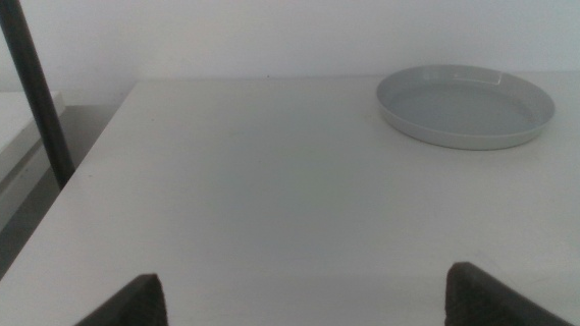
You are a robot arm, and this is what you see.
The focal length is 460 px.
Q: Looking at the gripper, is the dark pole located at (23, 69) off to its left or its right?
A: left
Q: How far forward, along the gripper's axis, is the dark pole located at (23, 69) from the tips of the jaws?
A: ~29 cm
